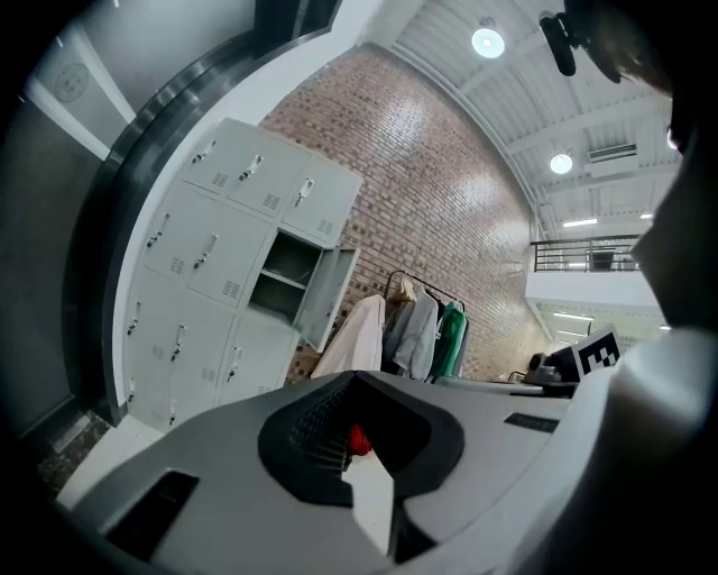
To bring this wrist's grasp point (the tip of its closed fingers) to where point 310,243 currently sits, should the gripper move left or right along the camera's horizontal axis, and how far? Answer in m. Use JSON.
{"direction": "left", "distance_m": 0.241}

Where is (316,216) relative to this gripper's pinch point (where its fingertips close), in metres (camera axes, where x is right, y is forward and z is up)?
(-0.212, 0.689, 0.393)

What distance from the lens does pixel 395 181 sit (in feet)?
4.917

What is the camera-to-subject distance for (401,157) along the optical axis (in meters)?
1.526

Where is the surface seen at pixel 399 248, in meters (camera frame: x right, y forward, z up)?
(0.392, 1.531, 0.329)

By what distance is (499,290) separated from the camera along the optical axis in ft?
8.334

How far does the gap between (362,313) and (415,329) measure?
392 millimetres

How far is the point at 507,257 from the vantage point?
2685 millimetres

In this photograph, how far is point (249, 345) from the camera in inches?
27.07

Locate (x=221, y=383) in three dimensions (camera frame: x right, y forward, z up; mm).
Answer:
(-666, 623, -488)

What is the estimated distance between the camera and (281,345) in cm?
74.8

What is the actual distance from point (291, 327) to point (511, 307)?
4.162 m

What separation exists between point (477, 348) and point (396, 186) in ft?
8.588

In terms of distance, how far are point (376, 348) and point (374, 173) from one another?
1486 millimetres

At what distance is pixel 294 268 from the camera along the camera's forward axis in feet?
3.512

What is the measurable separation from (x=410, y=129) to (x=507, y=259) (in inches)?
115.61

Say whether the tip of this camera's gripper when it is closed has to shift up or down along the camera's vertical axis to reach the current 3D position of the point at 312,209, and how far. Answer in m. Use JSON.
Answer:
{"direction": "up", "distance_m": 0.425}

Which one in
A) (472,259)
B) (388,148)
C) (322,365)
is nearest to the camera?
(322,365)

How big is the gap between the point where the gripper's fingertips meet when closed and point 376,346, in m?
1.013

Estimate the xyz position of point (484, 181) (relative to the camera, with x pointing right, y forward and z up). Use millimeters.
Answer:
(2223, 2297, 1811)

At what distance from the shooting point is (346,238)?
131.5cm

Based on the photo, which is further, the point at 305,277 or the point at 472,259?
the point at 472,259

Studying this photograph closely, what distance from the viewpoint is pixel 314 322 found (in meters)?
0.668

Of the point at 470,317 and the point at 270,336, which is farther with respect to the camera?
the point at 470,317

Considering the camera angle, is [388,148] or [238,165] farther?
[388,148]

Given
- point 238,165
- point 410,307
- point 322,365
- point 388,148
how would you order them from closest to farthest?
point 238,165 → point 322,365 → point 410,307 → point 388,148

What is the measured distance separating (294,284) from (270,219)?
1.107 feet
